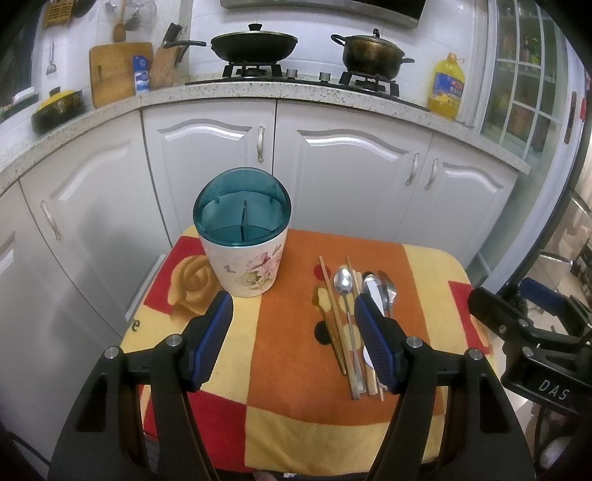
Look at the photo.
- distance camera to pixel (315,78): 87.6 cm
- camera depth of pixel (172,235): 88.7 cm
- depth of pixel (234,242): 23.5 cm
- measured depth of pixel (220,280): 30.8 cm
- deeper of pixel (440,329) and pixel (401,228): pixel (401,228)
